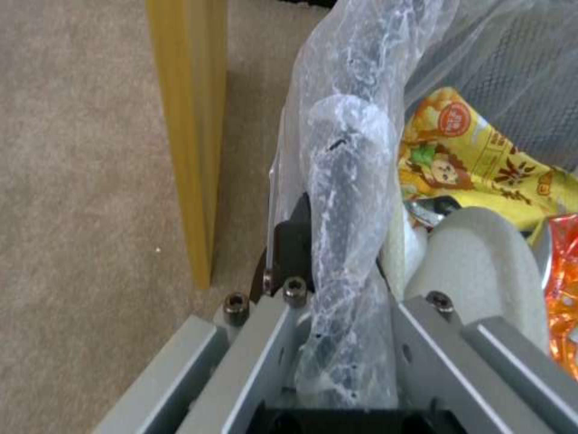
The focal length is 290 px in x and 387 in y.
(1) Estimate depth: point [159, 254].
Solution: 41.8 centimeters
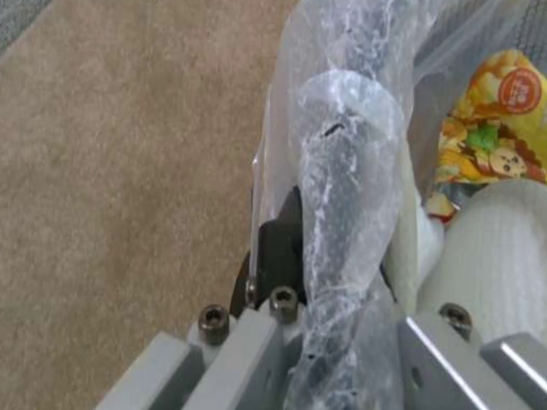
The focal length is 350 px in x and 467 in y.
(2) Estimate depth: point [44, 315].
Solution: 34.4 centimeters
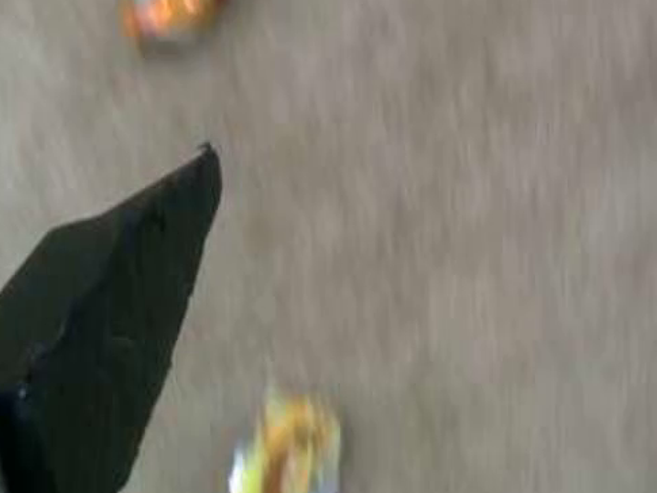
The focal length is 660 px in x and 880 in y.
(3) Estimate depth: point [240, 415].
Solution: 37.8 centimeters
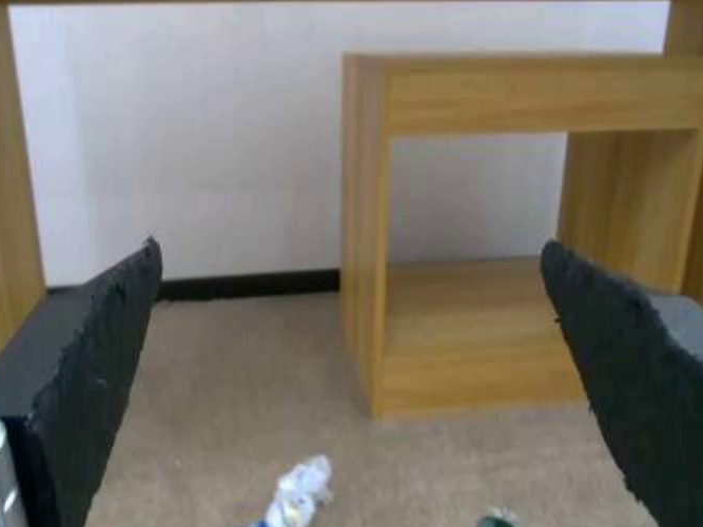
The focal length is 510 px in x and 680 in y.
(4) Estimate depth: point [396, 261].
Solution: 136.1 centimeters
